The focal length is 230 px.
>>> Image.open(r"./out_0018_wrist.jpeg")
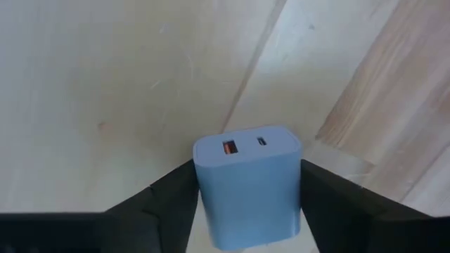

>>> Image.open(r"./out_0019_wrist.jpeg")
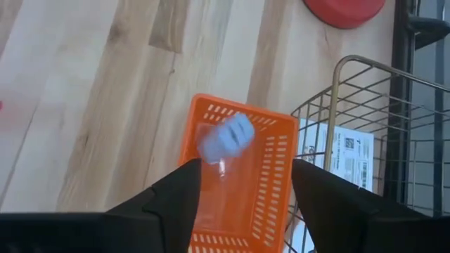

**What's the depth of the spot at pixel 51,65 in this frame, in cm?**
24 centimetres

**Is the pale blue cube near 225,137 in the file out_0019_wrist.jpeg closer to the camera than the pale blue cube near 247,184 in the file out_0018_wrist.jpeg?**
no

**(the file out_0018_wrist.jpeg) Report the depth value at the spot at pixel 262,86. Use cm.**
9 centimetres

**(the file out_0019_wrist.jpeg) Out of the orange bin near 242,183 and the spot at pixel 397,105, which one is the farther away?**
the spot at pixel 397,105

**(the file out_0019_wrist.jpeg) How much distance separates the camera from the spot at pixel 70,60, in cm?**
24 centimetres

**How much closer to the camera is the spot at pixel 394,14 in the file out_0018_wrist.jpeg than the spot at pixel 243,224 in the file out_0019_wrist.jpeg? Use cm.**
18 centimetres

